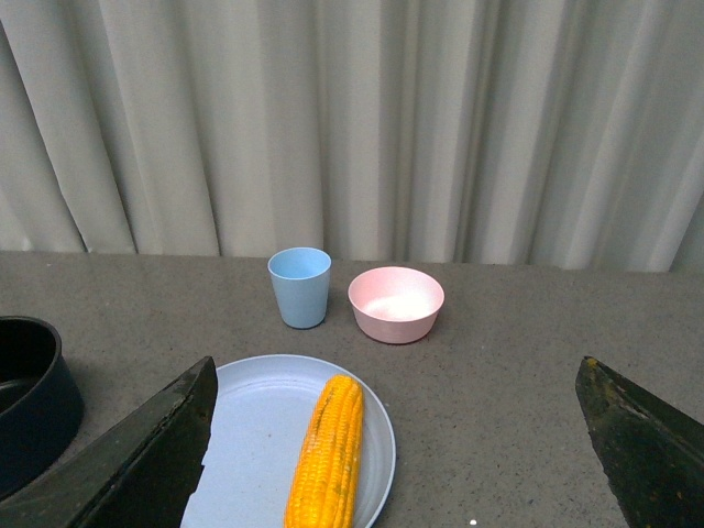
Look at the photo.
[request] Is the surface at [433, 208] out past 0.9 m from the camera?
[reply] No
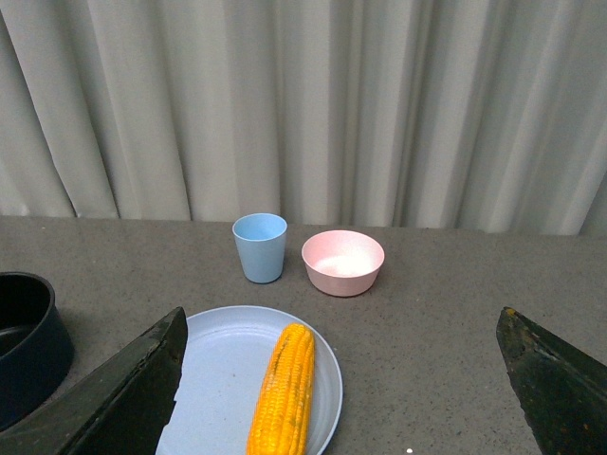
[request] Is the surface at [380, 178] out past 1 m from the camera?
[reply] No
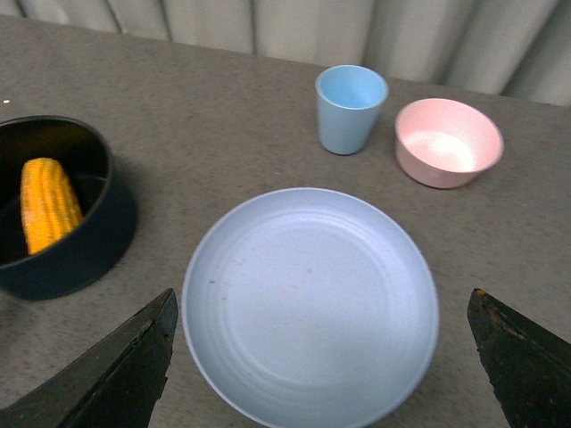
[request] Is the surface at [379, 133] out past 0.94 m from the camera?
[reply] No
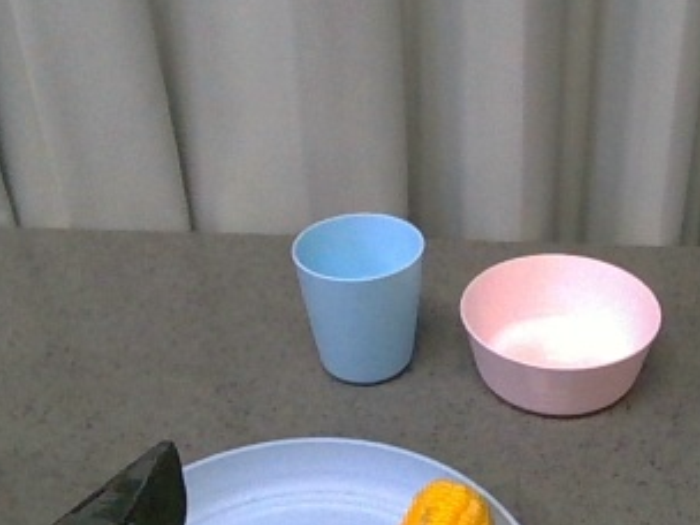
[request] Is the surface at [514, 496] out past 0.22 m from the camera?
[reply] Yes
